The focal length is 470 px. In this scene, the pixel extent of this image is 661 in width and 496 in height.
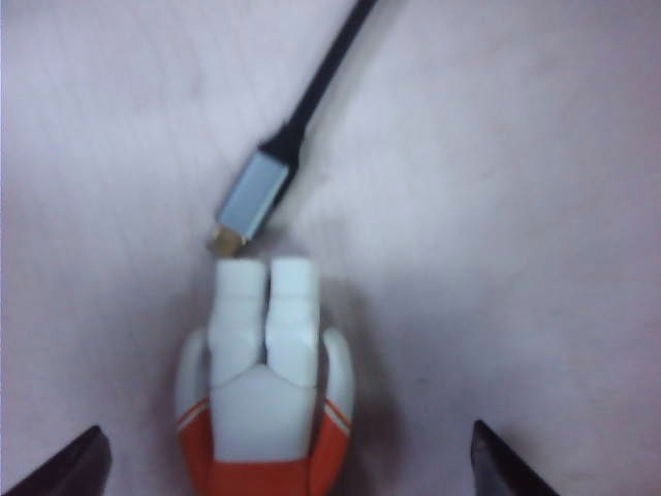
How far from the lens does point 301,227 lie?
0.400ft

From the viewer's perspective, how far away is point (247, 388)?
0.323ft

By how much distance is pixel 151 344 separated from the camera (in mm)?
118

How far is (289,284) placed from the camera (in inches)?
4.12

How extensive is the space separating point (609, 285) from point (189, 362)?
103mm

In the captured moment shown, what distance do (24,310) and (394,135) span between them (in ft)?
0.346

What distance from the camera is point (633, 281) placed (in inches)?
4.66

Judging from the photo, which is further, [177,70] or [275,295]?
[177,70]

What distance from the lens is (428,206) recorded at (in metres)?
0.122

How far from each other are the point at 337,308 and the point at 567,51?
93 millimetres

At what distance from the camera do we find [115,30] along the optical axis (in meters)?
0.131

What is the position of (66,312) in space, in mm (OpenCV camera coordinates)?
(-68, 17, 120)

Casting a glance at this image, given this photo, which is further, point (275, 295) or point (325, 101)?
point (325, 101)

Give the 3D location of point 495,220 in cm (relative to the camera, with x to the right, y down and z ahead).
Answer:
(4.1, -0.7, 12.1)

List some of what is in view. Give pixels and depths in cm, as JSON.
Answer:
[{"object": "doll", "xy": [263, 397], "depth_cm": 9.8}]

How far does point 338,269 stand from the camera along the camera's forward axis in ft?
0.394

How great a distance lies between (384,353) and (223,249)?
4.8cm
